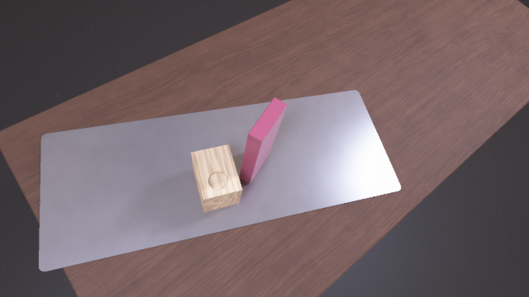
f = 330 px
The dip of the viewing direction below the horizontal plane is 63°.
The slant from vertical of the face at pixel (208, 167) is 90°.
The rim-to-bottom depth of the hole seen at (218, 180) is 6 millimeters.
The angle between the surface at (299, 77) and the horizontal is 0°.
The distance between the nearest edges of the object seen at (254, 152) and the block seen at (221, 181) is 12 millimeters.
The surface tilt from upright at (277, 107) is 89°.
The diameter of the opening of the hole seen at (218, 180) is 29 millimeters.
